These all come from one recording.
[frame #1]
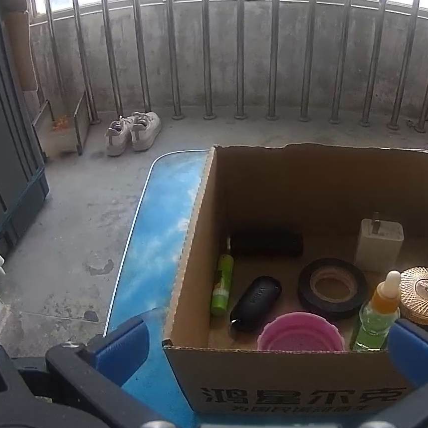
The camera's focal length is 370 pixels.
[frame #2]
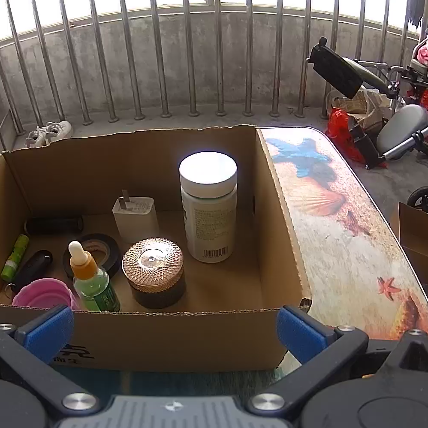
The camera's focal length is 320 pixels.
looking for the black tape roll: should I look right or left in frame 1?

right

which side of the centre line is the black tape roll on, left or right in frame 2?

left

